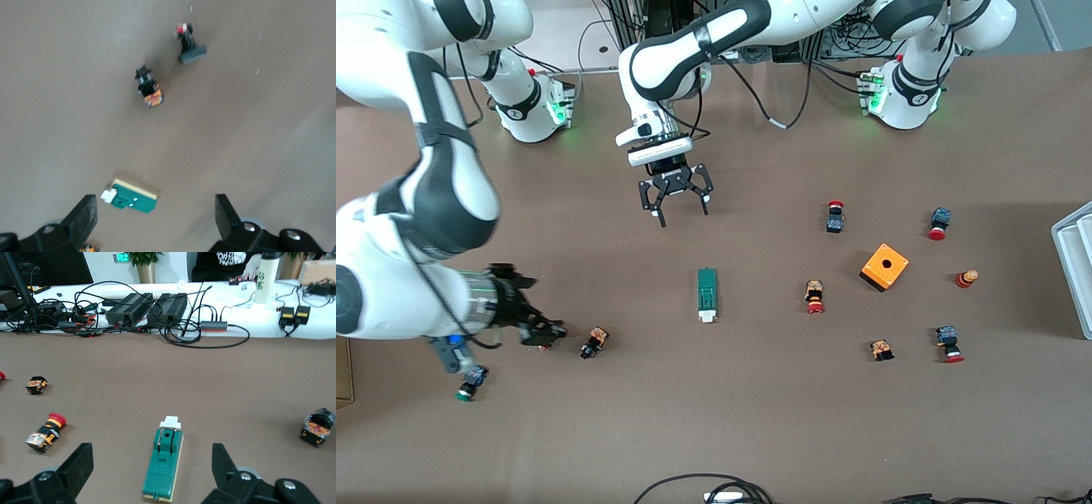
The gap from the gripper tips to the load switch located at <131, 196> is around 35.2 cm.
